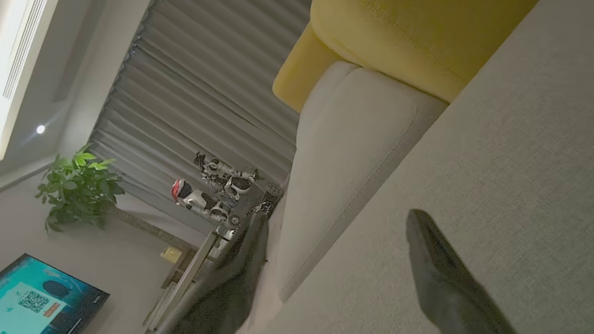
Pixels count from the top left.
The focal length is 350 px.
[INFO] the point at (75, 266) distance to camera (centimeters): 309.8
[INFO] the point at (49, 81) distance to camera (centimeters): 349.8
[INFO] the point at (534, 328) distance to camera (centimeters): 16.8
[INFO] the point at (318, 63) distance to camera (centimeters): 287.9
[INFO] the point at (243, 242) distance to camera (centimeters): 9.3
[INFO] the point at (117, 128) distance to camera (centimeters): 413.3
